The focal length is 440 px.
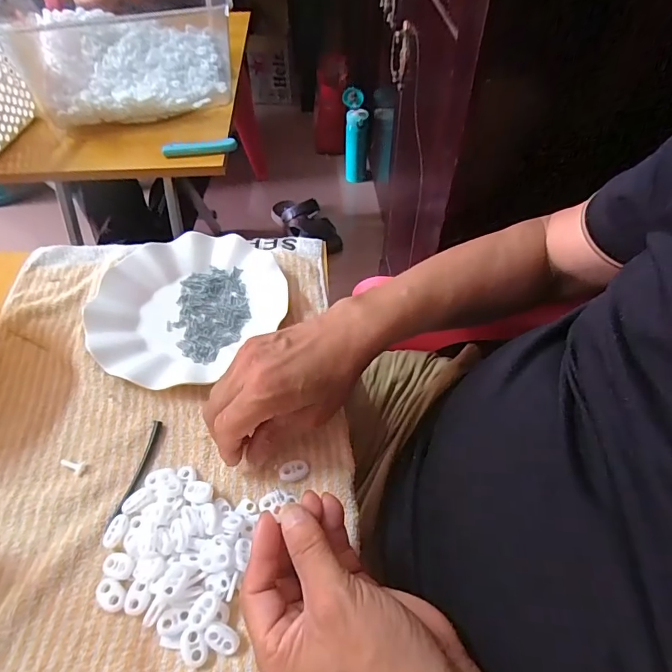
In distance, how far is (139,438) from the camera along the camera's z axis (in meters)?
0.361

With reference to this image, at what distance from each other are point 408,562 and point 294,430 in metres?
0.122

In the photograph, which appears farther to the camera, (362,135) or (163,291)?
(362,135)

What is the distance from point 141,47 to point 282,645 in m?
0.869

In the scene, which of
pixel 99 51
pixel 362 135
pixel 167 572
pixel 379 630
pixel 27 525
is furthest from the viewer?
pixel 362 135

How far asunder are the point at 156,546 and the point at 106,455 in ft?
0.306

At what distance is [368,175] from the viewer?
1442 millimetres

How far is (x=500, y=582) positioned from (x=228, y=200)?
126.1 cm

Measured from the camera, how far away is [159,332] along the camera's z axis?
0.422 m

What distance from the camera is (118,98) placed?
64.0 cm

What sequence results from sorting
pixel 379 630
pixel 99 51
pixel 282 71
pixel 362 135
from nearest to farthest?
pixel 379 630
pixel 99 51
pixel 362 135
pixel 282 71

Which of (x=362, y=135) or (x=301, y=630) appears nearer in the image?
(x=301, y=630)

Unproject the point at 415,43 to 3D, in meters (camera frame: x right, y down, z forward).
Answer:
(0.113, -0.419, 0.637)

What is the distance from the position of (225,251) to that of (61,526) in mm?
284

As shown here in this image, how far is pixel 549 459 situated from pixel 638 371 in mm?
71

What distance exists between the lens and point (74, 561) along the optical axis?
0.307 metres

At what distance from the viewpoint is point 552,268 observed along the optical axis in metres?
0.399

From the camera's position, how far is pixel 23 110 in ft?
2.125

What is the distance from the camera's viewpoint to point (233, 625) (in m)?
0.280

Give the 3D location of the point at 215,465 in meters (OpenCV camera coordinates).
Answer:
(-0.094, 0.101, 0.346)

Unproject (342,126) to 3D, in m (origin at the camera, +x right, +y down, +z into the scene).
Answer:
(0.021, -0.680, 1.444)

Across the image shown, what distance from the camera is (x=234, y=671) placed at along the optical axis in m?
0.270

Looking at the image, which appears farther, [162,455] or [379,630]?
[162,455]
